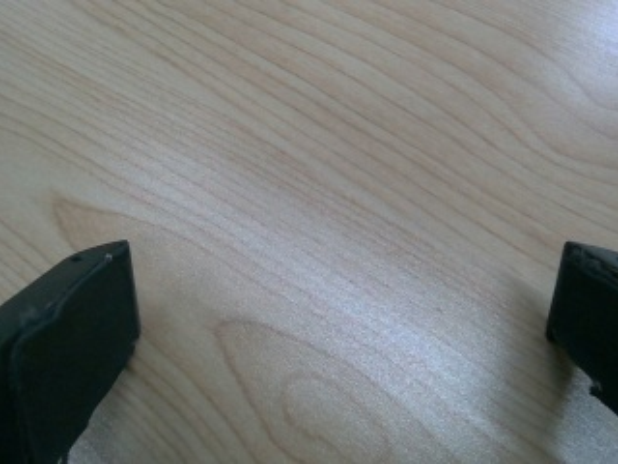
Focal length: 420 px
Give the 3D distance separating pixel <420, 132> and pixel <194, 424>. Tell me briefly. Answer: Roughly 9.6 cm.
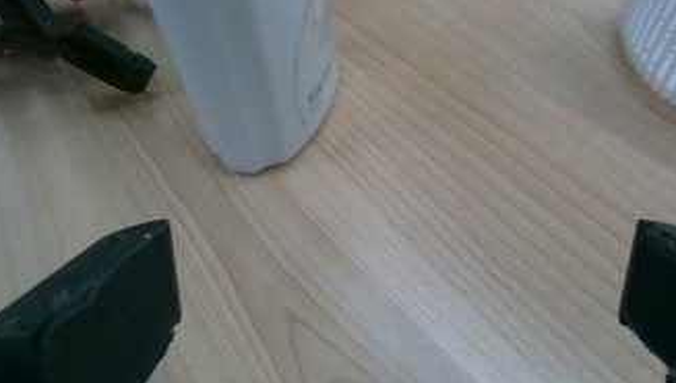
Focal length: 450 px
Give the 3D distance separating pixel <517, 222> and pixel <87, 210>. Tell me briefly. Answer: Roughly 19.1 cm.
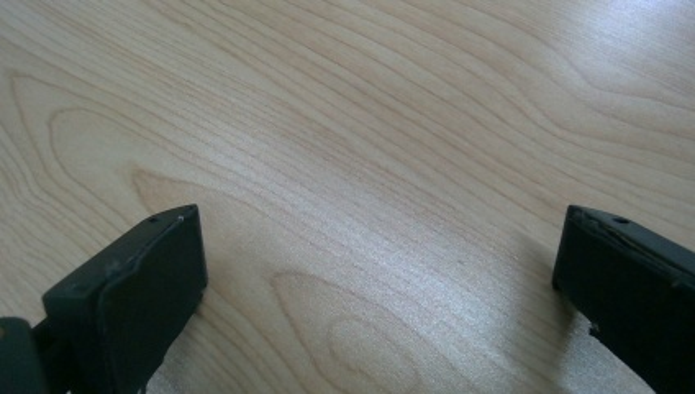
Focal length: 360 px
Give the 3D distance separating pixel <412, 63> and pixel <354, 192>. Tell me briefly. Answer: Roughly 5.9 cm.
